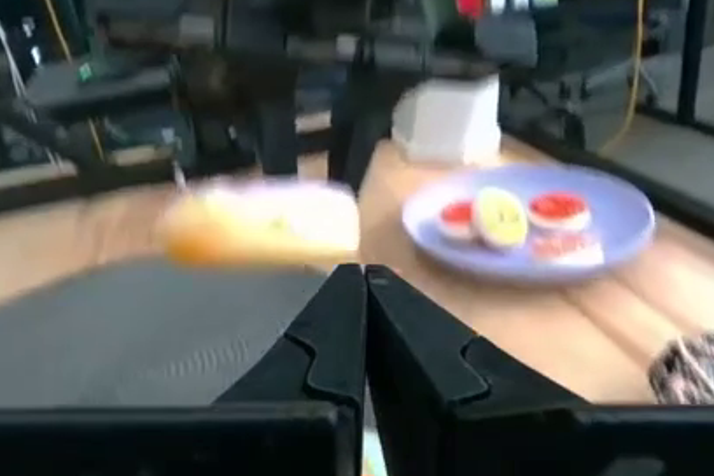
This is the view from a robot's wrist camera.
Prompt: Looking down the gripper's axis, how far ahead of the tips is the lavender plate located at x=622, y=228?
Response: 12.3 inches

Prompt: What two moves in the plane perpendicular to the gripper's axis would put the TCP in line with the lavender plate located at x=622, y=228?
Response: right by 9.1 inches and down by 5.1 inches

